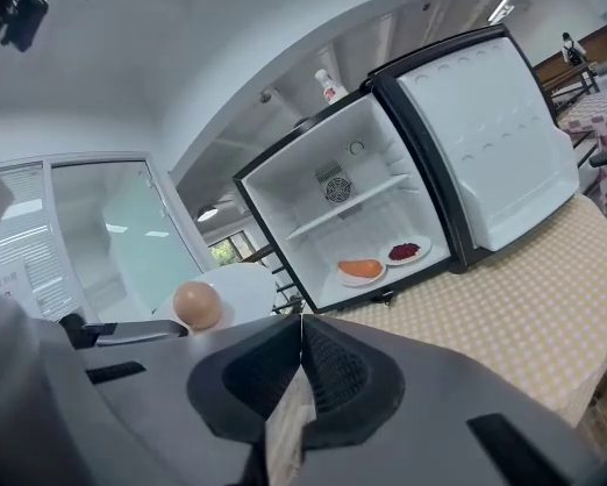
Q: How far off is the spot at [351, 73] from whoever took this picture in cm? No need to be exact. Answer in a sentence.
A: The z-distance from the camera to the spot at [351, 73] is 256 centimetres.
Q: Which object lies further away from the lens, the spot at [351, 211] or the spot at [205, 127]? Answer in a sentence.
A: In terms of distance to the camera, between the spot at [351, 211] and the spot at [205, 127] the larger belongs to the spot at [205, 127].
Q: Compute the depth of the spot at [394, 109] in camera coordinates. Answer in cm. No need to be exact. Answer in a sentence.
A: The z-distance from the camera to the spot at [394, 109] is 26 centimetres.
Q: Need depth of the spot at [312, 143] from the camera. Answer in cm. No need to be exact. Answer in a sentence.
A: The distance between the camera and the spot at [312, 143] comes out to 42 centimetres.
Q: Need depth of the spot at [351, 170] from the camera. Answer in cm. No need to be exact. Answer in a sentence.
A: The spot at [351, 170] is at a depth of 54 centimetres.
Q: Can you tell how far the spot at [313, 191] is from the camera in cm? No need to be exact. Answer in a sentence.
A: The z-distance from the camera to the spot at [313, 191] is 60 centimetres.
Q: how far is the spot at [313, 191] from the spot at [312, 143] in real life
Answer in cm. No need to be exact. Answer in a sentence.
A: The Euclidean distance from the spot at [312, 143] to the spot at [313, 191] measures 20 centimetres.
